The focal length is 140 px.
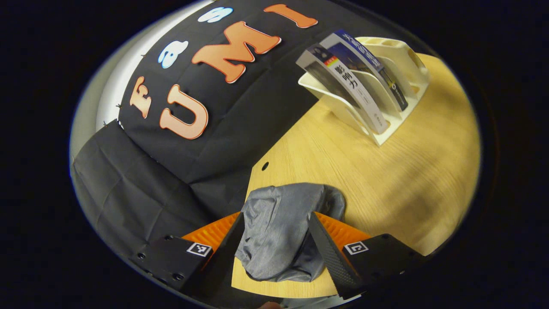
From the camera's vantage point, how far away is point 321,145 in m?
0.44

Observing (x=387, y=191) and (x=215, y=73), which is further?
(x=215, y=73)

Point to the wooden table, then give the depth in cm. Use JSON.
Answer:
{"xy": [386, 180], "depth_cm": 19.6}

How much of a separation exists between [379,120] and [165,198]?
1.21m

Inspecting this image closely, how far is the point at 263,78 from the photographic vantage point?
1.921 ft

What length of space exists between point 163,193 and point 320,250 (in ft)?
3.61

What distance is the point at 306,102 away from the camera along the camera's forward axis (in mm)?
665

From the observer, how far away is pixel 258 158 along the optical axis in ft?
2.85

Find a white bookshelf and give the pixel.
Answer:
(399, 60)

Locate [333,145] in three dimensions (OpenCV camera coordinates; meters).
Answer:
(0.185, -0.040, 0.388)

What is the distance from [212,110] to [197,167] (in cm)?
50.3

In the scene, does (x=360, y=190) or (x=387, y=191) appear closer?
(x=387, y=191)

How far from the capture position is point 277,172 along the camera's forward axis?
578 mm

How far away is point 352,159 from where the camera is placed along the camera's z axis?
0.30 m

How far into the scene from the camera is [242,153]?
0.84 meters

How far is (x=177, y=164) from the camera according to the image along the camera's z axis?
0.89m

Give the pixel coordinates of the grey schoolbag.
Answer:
(279, 227)

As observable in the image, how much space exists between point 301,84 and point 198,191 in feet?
3.56

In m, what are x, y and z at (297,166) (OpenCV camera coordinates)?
(0.087, 0.037, 0.486)
